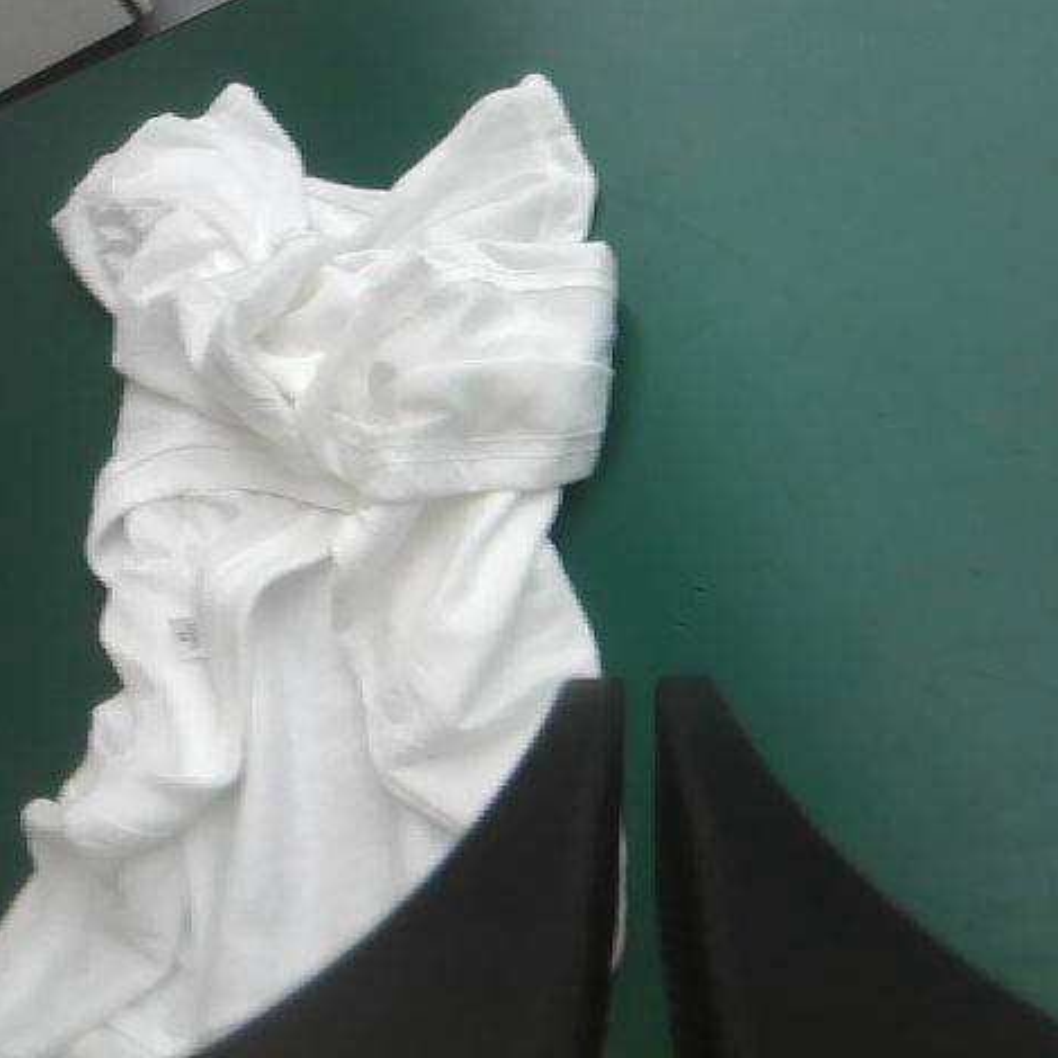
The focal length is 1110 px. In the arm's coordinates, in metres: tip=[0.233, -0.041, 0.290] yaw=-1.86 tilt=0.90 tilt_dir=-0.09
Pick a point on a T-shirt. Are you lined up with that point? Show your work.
T-shirt: pixel (352, 496)
Spot straight below the gripper: (848, 954)
Offset right in the picture: about -0.161 m
Offset up in the picture: about 0.162 m
Picture right, in the arm's axes = (cos(yaw), sin(yaw)) = (cos(-1.86), sin(-1.86)) = (-0.285, -0.958)
Picture up, in the arm's axes = (-sin(yaw), cos(yaw)) = (0.958, -0.285)
Move = offset right * picture right + offset up * picture up = -0.161 * (-0.285, -0.958) + 0.162 * (0.958, -0.285) = (0.201, 0.108) m
Target = tip + move = (0.233, -0.041) + (0.201, 0.108) = (0.434, 0.067) m
Distance to move = sqrt(0.201^2 + 0.108^2) = 0.228 m
Lined up (within 0.02 m)? 0.228 >= 0.02, so no
